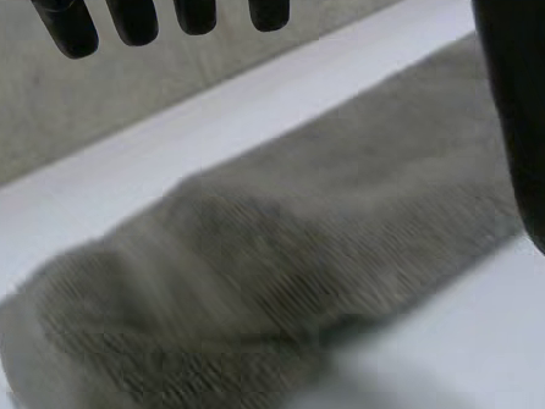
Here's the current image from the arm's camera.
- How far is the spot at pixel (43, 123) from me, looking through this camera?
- It's about 0.596 metres away.
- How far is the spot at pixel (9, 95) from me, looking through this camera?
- It's about 0.571 metres away.
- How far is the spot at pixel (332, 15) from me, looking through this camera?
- It's about 0.744 metres away.
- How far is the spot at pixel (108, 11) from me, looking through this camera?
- It's about 0.590 metres away.
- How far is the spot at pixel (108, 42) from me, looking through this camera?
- It's about 0.603 metres away.
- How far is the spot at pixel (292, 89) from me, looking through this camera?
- It's about 0.560 metres away.
